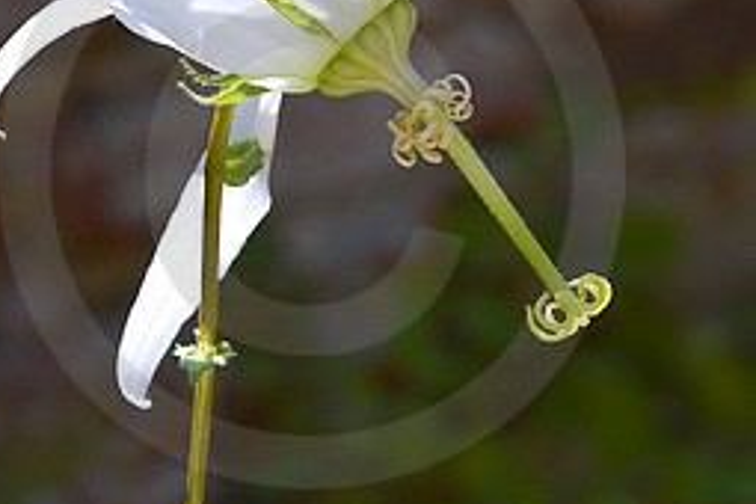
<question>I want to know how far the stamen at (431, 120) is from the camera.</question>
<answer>Approx. 34.5 cm</answer>
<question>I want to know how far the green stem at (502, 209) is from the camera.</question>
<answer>Approx. 33.3 cm</answer>
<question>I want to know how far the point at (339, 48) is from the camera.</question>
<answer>Approx. 33.7 cm</answer>
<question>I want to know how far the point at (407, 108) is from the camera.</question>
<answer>Approx. 35.0 cm</answer>
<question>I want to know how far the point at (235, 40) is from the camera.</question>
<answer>Approx. 32.4 cm</answer>
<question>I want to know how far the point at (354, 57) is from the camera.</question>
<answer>Approx. 33.8 cm</answer>
